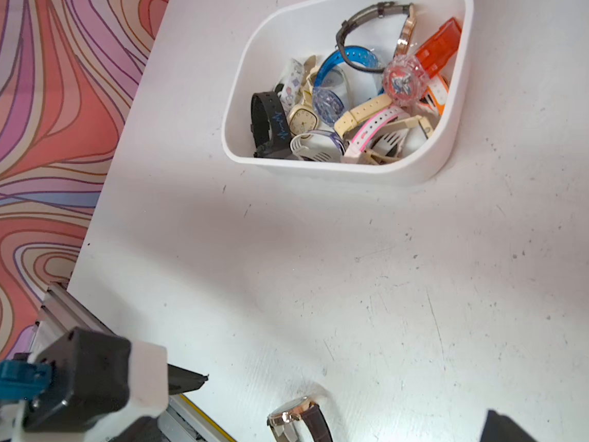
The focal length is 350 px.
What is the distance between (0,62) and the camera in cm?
59.7

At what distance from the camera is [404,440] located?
0.260 meters

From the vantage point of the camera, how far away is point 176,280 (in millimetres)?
474

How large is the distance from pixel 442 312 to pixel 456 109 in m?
0.150

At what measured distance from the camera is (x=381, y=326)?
0.296 meters

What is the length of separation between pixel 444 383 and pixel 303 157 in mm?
238

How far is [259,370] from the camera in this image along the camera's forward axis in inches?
14.14

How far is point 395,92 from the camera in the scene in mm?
300

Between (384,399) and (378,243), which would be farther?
(378,243)

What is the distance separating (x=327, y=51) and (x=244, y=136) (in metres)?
0.132

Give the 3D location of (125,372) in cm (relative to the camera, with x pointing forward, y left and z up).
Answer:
(15.9, 7.4, -6.3)

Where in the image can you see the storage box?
[345, 173]

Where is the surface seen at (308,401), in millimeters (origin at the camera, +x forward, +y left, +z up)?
(300, -14, -149)

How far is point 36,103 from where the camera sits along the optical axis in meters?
0.635

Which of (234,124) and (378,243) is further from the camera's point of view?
(234,124)

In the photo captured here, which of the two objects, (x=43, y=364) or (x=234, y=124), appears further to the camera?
(x=234, y=124)

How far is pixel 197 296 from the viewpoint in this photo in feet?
1.455

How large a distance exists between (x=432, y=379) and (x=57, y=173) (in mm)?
694
